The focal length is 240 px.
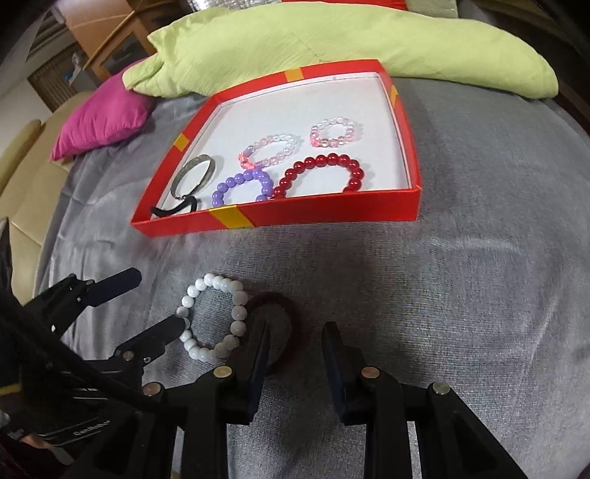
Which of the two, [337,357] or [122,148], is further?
[122,148]

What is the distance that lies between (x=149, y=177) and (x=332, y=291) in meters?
0.332

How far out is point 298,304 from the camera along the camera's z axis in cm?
13.9

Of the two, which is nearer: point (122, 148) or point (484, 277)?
point (484, 277)

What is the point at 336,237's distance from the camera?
0.154 m

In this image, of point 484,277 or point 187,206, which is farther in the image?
point 187,206

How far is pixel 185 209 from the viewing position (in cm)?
22.5

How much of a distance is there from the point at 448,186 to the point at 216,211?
0.174 meters

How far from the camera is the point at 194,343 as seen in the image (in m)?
0.142

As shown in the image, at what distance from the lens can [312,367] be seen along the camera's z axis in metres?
0.117

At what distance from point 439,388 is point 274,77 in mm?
393

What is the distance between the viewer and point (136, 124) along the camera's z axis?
431mm

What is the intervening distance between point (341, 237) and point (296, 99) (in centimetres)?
22.2

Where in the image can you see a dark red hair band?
(276, 300)

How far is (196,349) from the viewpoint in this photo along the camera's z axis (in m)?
0.136

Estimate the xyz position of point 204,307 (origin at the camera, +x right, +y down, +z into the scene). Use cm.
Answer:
(-6.6, 4.8, 15.9)

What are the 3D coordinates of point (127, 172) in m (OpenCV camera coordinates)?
(-0.336, -0.146, 0.381)

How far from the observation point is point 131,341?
0.110 meters
